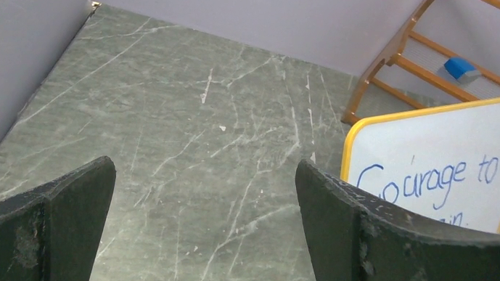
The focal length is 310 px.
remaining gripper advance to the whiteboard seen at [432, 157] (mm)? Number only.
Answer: 123
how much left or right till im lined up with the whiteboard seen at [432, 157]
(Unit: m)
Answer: right by 0.258
